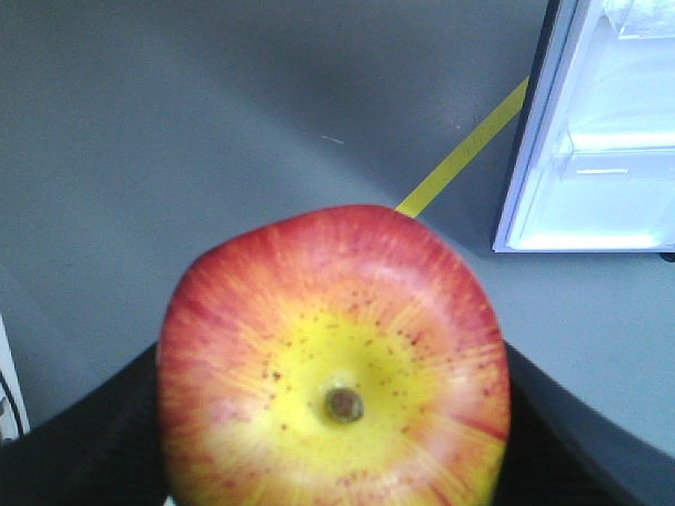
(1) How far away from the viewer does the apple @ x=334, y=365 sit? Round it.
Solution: 0.1 m.
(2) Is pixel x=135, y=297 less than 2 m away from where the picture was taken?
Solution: Yes.
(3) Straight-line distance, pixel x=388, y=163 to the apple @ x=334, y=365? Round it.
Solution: 1.4 m.
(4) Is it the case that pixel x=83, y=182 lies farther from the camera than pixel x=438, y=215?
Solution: Yes.
